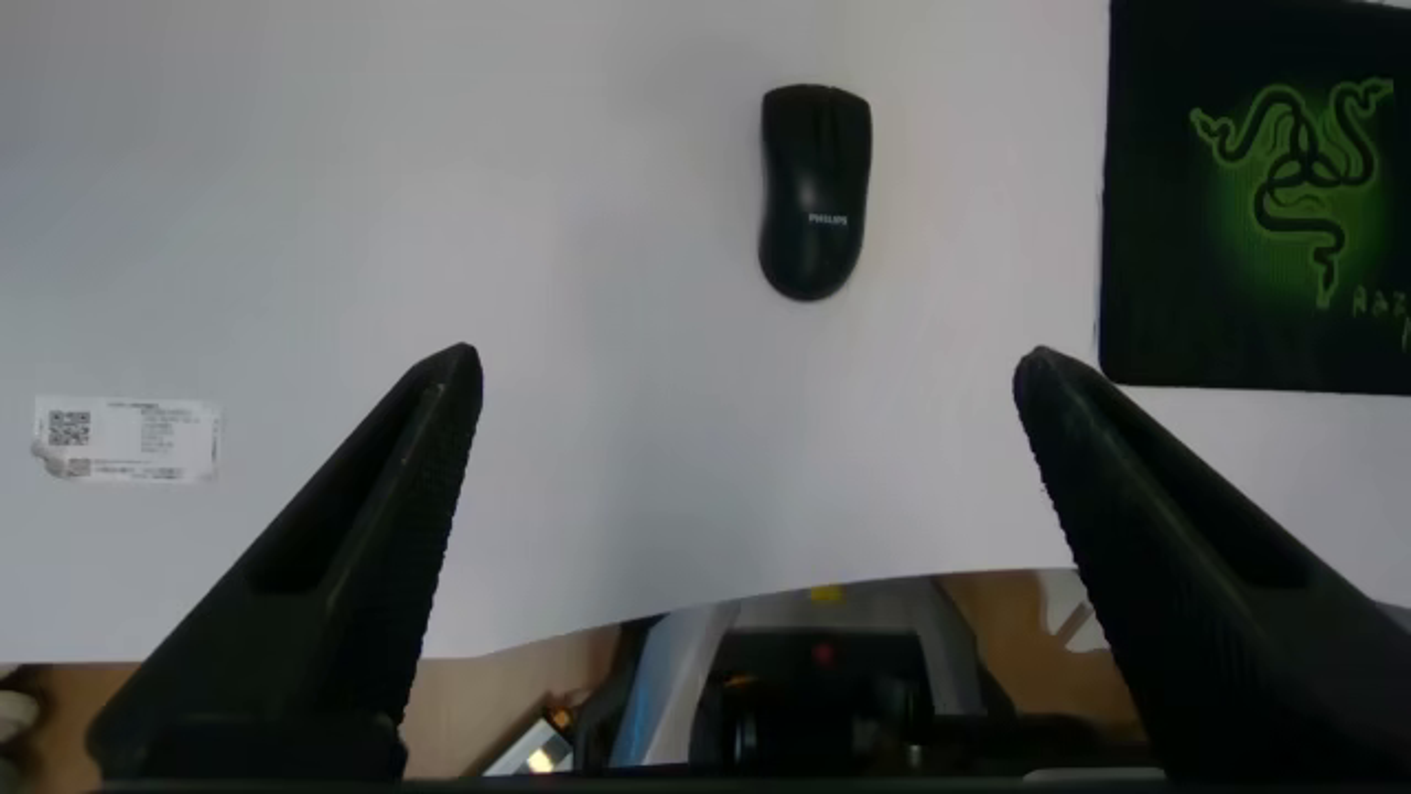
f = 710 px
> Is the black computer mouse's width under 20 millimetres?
No.
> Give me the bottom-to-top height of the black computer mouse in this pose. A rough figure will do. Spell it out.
Thirty-six millimetres.
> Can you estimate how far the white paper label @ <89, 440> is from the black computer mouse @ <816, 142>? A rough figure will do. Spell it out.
Three hundred seventy-five millimetres.
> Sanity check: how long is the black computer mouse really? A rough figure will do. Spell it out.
One hundred six millimetres.
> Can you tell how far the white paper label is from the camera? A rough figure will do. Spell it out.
Three hundred twenty-eight millimetres.
